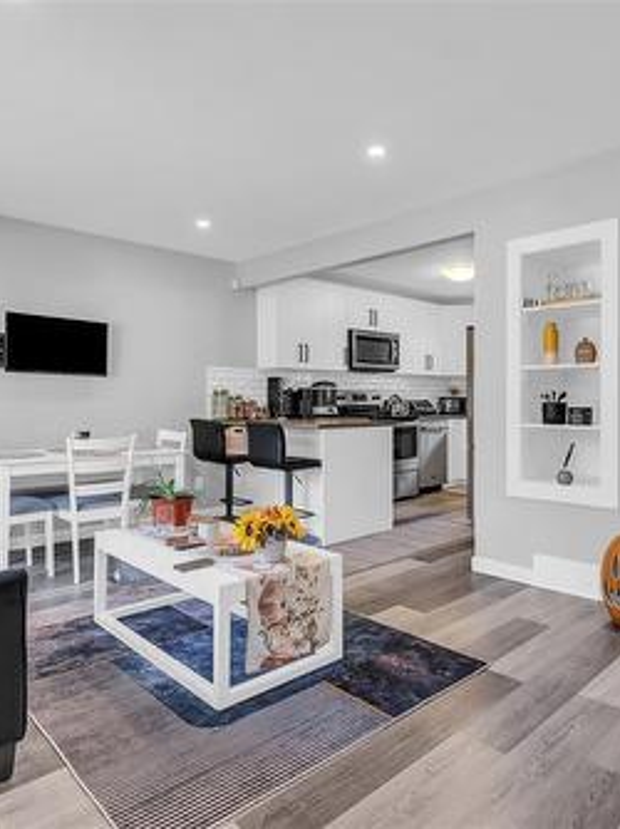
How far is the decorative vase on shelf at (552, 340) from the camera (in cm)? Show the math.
Opposite edges: (551, 321), (551, 363)
Actual span ~ 27.0 cm
Span in pixels = 363 - 321 = 42 px
Focal length ~ 570 px
Depth = focal length * actual span / span in pixels = 570 * 27.0 / 42 = 366.4 cm
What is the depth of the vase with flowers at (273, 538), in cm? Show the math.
Opposite edges: (232, 533), (306, 533)
Actual span ~ 31.4 cm
Span in pixels = 306 - 232 = 74 px
Depth = focal length * actual span / span in pixels = 570 * 31.4 / 74 = 241.9 cm
